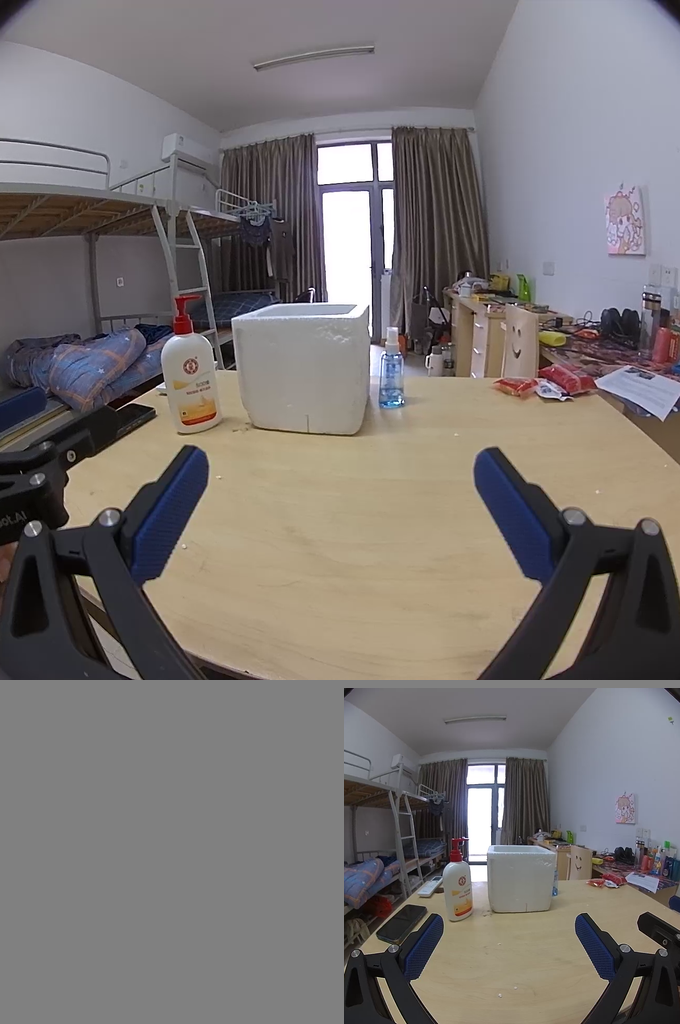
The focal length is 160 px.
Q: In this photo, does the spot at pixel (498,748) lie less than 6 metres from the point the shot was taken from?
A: yes
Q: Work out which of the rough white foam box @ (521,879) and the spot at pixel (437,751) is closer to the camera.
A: the rough white foam box @ (521,879)
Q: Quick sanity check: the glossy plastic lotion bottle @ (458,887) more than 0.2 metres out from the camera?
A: yes
